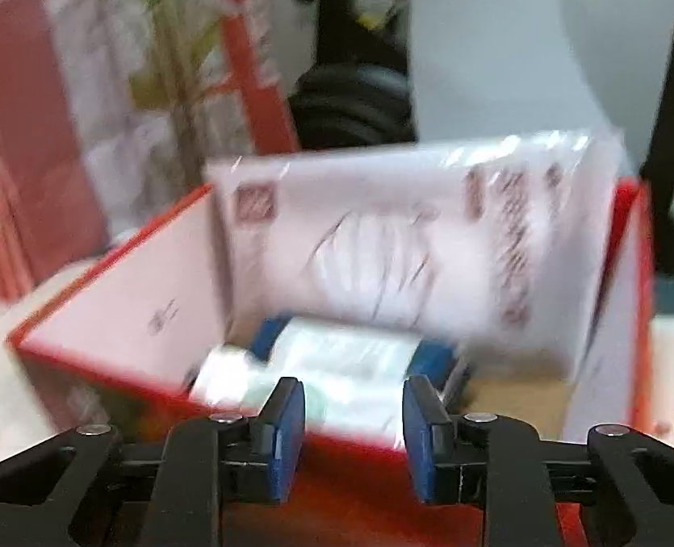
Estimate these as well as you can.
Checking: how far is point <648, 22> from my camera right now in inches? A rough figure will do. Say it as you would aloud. Thirty-six inches
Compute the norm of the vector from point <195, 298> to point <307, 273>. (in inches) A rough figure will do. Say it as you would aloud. Three inches
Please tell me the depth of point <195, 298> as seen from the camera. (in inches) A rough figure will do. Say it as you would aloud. Sixteen inches
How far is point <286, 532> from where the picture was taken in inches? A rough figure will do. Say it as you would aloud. Nine inches
